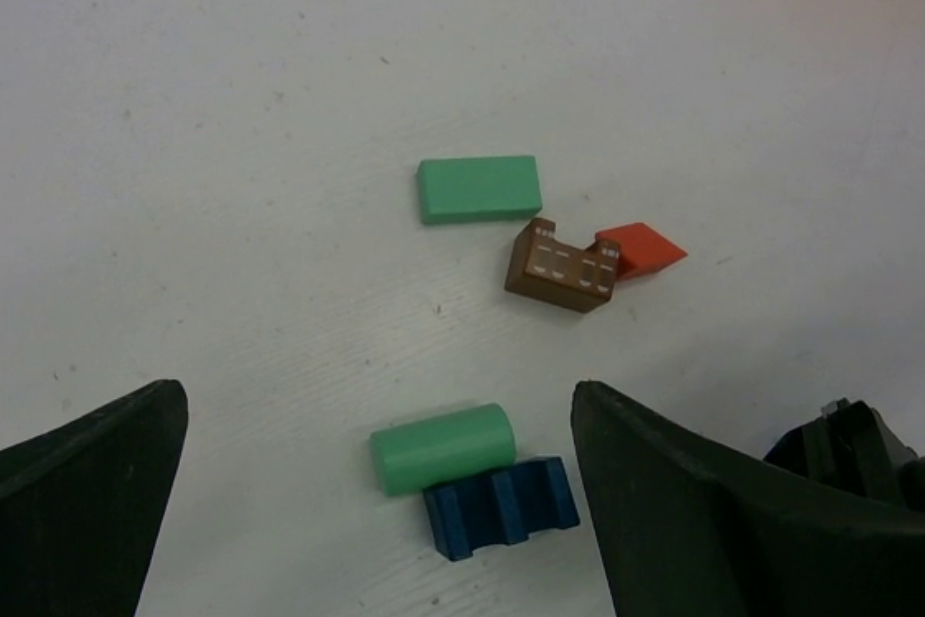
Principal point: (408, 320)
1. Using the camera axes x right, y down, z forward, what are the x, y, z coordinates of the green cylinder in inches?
(1.0, 2.1, 10.9)
